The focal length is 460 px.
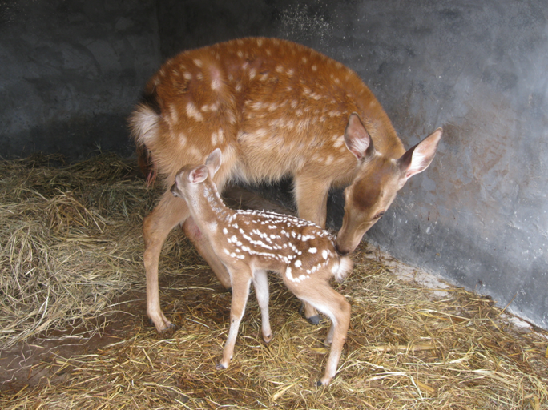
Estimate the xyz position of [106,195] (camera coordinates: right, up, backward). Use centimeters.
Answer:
(-178, 10, -489)

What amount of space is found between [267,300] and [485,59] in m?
2.23

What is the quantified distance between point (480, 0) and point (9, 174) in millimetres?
4860

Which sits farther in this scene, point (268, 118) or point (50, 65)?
point (50, 65)

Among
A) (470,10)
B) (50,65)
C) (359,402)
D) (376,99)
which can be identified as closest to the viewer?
(359,402)

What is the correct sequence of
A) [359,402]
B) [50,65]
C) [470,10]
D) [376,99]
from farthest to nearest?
[50,65] > [376,99] > [470,10] > [359,402]

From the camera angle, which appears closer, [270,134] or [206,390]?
[206,390]

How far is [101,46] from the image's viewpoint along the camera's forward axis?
5960mm

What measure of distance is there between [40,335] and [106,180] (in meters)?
2.35

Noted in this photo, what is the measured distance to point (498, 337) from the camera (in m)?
3.19

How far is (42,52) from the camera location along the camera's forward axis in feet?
18.4

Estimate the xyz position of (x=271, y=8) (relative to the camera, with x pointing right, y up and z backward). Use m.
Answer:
(-0.03, 2.00, -4.71)

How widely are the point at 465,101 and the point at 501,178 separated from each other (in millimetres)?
612

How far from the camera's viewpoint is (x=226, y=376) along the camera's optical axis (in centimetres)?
280

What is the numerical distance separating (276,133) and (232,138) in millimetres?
344

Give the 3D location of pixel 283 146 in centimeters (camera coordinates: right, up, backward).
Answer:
(7, 46, -361)

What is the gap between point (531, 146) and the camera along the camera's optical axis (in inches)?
122

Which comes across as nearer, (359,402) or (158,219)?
(359,402)

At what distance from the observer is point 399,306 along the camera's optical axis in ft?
11.5

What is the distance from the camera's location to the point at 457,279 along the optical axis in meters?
3.77

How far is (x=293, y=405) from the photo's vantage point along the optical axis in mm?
2613

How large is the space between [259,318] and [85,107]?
415 centimetres

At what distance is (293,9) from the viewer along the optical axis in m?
4.48
